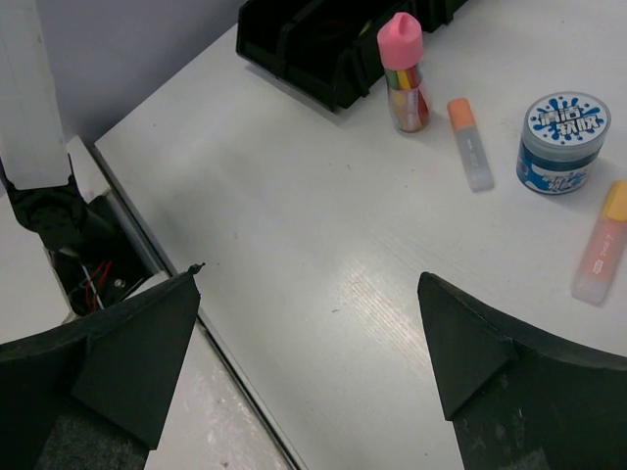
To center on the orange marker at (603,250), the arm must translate right.
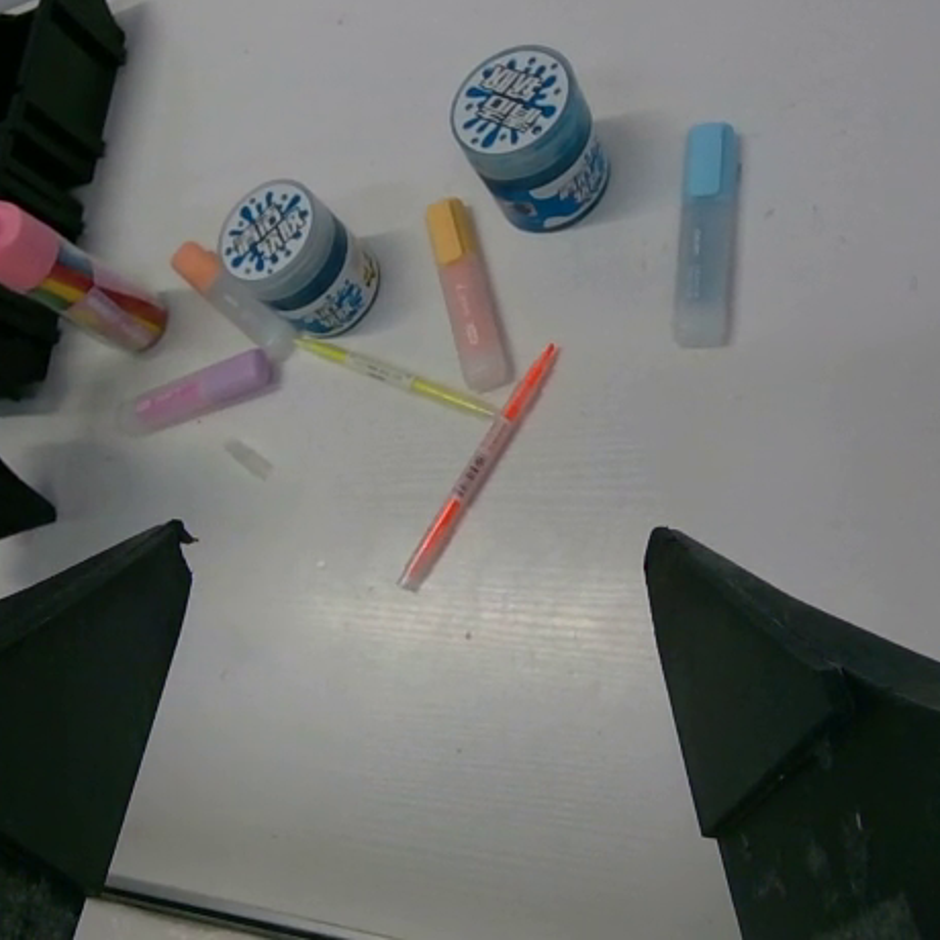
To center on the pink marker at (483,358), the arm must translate right.
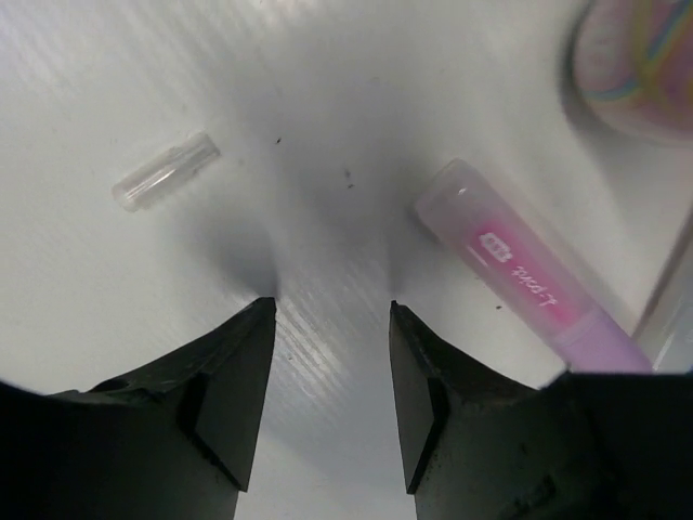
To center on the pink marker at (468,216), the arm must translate right.
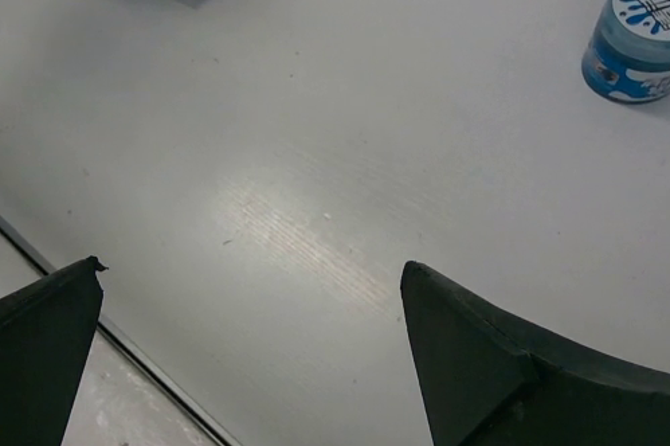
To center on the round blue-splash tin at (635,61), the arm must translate right.
